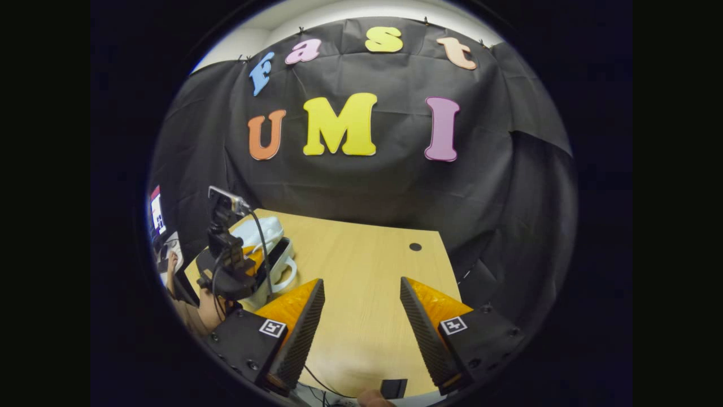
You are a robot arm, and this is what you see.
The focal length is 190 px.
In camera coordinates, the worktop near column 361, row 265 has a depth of 652 mm.
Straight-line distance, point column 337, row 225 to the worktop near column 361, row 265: 331 mm.
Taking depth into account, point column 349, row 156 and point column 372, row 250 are 462 mm apart.
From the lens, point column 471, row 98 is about 536 mm away.
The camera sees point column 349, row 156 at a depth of 769 mm.
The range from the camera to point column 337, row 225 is 921 mm.
